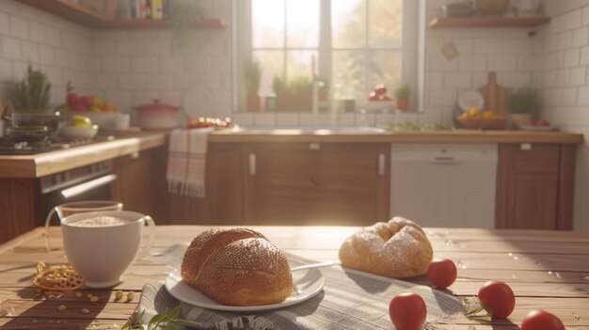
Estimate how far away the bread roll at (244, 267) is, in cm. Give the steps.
Edges: (180, 268), (290, 268)
Physical size ≈ 14.2 cm
Size in the image = 290 - 180 = 110 px
Focal length ≈ 600 px
Depth = focal length · physical size / size in the image = 600 · 14.2 / 110 = 77.5 cm
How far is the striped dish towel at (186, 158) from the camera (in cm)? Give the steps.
Edges: (191, 128), (183, 195)
Physical size ≈ 37.6 cm
Size in the image = √((191 - 183)² + (195 - 128)²) = 67 px
Depth = focal length · physical size / size in the image = 600 · 37.6 / 67 = 336.7 cm
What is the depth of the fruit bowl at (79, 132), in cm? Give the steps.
Edges: (61, 131), (98, 130)
Physical size ≈ 16.6 cm
Size in the image = √((98 - 61)² + (131 - 130)²) = 37 px
Depth = focal length · physical size / size in the image = 600 · 16.6 / 37 = 269.2 cm
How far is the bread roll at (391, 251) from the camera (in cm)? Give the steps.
Edges: (344, 239), (432, 259)
Physical size ≈ 14.6 cm
Size in the image = √((432 - 344)² + (259 - 239)²) = 90 px
Depth = focal length · physical size / size in the image = 600 · 14.6 / 90 = 97.3 cm
